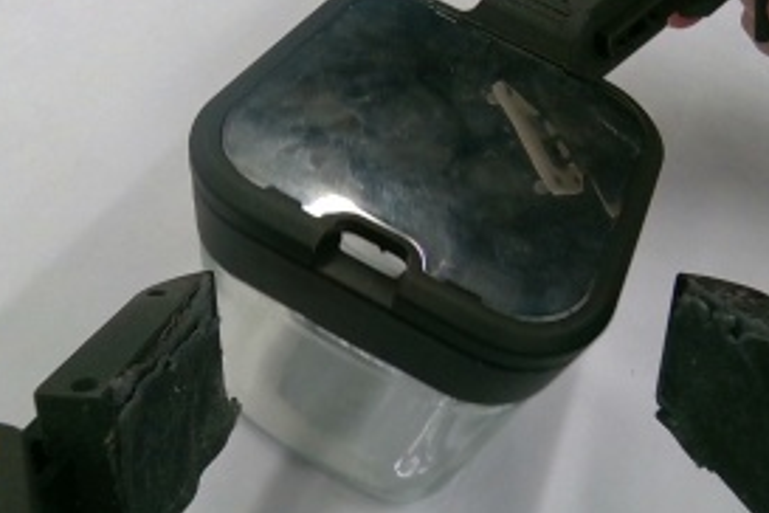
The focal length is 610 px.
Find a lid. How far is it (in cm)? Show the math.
Position in the image: (426, 170)
Edges: (224, 91), (620, 283)
Size in the image = sqrt((620 - 224)**2 + (283 - 91)**2) = 440 px
Actual size ~ 7.7 cm
Depth = focal length * actual size / size in the image = 610 * 7.7 / 440 = 10.7 cm
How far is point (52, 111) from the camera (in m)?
0.21
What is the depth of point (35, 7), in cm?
23.6
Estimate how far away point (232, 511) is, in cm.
14.9
